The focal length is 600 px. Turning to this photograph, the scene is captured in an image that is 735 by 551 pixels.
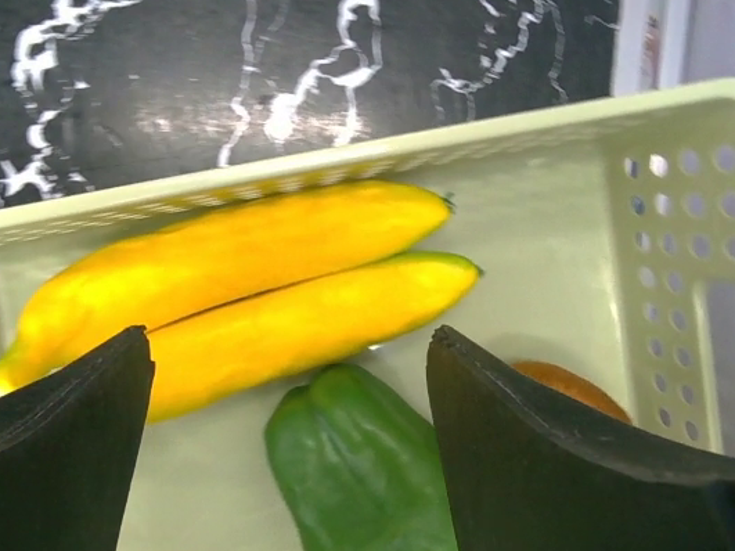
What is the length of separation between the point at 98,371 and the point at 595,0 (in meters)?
0.254

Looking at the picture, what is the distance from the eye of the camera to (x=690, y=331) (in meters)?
0.238

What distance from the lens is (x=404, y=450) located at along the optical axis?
0.691ft

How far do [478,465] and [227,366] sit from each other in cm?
12.2

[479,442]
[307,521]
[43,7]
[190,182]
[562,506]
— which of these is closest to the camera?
[562,506]

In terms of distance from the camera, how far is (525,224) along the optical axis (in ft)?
0.877

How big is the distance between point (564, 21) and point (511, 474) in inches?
8.90

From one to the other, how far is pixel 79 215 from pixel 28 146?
92 mm

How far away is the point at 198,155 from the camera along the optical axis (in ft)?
0.811

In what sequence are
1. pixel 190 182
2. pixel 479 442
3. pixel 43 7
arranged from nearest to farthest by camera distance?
pixel 479 442 → pixel 190 182 → pixel 43 7

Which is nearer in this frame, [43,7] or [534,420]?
[534,420]

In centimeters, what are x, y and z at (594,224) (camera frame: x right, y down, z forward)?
(9.7, -2.2, 27.2)

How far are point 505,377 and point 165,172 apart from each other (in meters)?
0.185

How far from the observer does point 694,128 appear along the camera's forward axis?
0.211 meters

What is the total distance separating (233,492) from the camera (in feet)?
0.861

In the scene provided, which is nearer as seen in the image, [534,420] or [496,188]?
[534,420]

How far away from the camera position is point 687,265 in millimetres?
231

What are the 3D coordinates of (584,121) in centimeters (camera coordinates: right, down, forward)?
(6.3, -4.6, 18.4)

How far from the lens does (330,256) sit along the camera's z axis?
21.7 centimetres

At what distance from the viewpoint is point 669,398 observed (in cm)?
25.8

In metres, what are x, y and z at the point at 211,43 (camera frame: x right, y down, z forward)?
(-0.066, -0.097, 0.242)

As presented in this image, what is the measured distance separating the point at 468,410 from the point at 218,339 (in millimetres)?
119

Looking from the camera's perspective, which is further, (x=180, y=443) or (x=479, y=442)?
(x=180, y=443)
